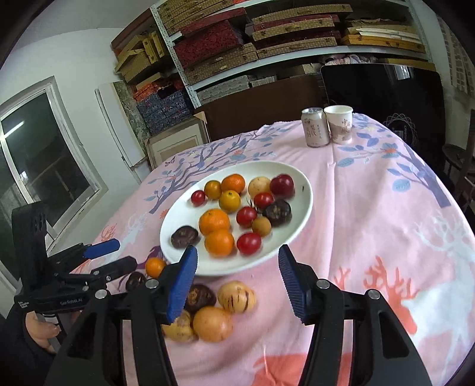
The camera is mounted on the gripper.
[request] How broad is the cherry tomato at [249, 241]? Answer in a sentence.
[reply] It measures about 3.1 cm.
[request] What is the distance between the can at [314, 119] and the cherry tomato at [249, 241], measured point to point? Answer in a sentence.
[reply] It's about 32.5 cm.
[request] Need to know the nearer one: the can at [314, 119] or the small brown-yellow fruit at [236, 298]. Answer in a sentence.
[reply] That's the small brown-yellow fruit.
